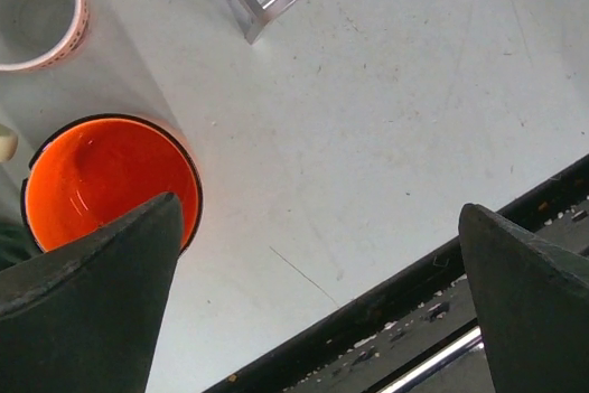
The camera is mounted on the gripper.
Relative to the glossy orange ceramic mug at <112, 160>, is steering to the right a move away from or toward it?
=> away from
Once the photo is flipped left to right, which side of the frame holds the glossy orange ceramic mug at <112, 160>, right or left?
=> right
